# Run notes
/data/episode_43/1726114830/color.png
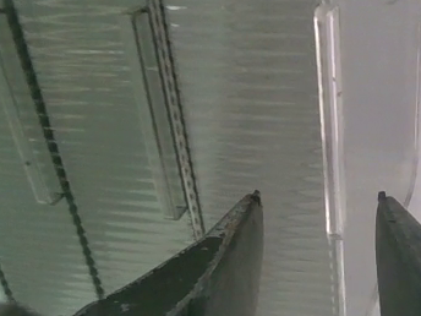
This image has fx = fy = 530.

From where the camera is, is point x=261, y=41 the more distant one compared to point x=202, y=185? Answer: no
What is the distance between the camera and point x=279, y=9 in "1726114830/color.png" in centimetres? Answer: 13.9 cm
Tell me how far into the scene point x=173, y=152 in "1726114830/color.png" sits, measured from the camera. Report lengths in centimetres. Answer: 17.6 cm
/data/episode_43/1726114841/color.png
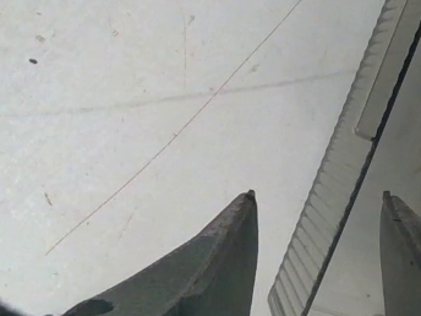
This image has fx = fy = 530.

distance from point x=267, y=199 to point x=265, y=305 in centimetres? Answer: 6.0 cm
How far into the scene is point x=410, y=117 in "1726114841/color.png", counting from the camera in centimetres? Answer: 27.9 cm
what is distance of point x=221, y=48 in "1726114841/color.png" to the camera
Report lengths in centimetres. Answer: 26.9 cm
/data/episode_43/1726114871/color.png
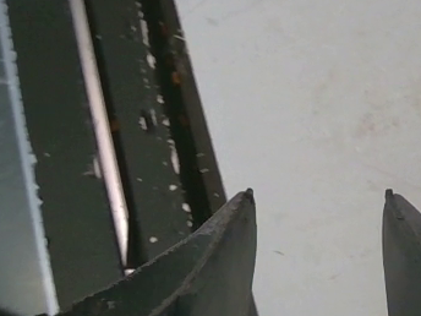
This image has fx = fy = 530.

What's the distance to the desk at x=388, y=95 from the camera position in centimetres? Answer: 31.8 cm
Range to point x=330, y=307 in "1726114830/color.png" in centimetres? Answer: 18.1 cm
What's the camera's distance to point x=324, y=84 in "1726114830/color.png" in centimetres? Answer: 14.2 cm
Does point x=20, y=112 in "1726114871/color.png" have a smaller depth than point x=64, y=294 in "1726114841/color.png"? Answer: no
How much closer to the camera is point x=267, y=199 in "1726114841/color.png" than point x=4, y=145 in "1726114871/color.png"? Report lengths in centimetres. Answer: 17.3 cm
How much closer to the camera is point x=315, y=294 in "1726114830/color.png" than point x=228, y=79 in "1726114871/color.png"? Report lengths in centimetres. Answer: 19.3 cm
